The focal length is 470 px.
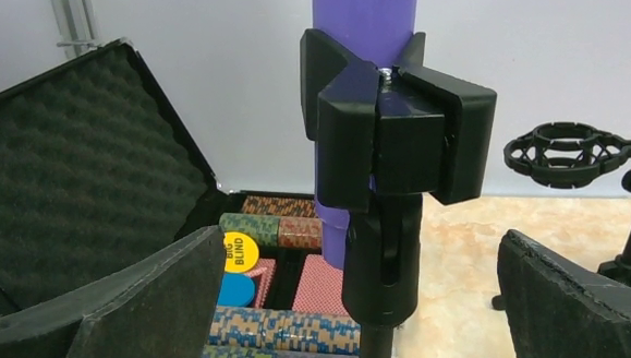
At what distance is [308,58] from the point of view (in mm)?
150

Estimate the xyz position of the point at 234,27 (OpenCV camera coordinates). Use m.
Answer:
(-0.100, -0.190, 0.602)

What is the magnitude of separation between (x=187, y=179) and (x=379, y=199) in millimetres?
484

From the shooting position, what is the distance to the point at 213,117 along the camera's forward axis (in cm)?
66.7

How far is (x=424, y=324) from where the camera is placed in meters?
0.451

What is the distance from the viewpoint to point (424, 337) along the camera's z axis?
43.8cm

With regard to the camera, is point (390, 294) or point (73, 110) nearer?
point (390, 294)

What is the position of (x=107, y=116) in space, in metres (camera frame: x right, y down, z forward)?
(-0.203, -0.061, 0.478)

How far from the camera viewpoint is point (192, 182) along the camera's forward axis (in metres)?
0.582

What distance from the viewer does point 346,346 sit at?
38.4 centimetres

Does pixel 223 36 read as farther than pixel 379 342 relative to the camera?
Yes

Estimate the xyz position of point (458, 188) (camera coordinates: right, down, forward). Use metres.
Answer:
(0.031, 0.002, 0.101)

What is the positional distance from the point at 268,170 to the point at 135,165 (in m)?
0.237

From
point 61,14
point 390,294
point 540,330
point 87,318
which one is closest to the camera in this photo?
point 87,318

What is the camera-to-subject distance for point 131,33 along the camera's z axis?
2.022 feet

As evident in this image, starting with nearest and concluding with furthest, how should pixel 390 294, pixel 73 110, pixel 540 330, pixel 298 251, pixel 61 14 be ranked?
pixel 540 330 → pixel 390 294 → pixel 73 110 → pixel 298 251 → pixel 61 14

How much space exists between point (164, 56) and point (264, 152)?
18.2 cm

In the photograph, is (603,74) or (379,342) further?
(603,74)

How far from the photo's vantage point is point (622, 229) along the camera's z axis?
1.882 ft

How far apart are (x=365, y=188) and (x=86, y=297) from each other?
0.195ft

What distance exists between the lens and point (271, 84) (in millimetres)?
636

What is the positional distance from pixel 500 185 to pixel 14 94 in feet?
1.948

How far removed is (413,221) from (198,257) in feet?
0.193
